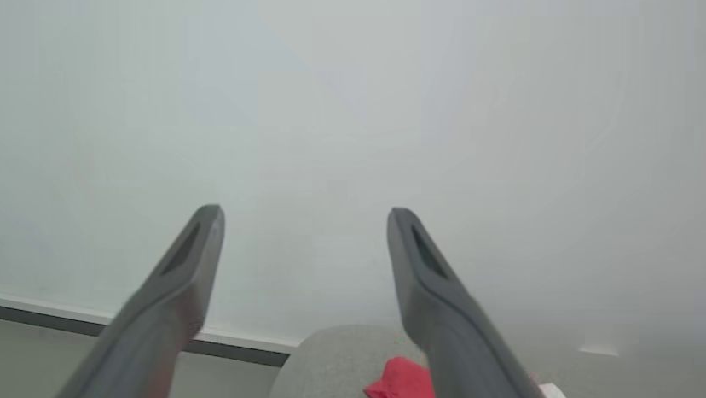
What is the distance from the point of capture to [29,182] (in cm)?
70.2

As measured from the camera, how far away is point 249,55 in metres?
0.621

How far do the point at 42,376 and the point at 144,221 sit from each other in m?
0.368

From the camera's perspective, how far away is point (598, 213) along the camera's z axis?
0.726 meters

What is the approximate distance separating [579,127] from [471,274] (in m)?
0.300

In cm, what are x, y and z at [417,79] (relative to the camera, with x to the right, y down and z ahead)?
(9.4, -17.9, 63.7)

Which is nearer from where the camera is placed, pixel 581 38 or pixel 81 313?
pixel 581 38

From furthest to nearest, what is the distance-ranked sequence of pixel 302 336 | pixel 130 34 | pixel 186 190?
pixel 302 336
pixel 186 190
pixel 130 34

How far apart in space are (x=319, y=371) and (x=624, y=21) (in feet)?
2.034

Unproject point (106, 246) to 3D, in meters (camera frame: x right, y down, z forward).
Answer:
(-0.476, 0.091, 0.759)

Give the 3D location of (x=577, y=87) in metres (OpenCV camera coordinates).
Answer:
(0.327, -0.164, 0.641)

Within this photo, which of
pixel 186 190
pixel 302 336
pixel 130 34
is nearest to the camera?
pixel 130 34

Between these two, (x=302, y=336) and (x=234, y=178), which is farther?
(x=302, y=336)

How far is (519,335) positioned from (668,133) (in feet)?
1.408

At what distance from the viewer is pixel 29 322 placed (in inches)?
32.60

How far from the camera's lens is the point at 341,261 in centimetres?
77.4

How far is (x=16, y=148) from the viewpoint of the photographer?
0.676m

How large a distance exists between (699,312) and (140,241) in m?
1.045

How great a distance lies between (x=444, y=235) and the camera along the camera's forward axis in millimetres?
746

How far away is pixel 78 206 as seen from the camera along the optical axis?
72.4 centimetres

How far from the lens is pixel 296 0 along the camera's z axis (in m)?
0.591

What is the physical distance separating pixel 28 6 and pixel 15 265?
1.670 ft
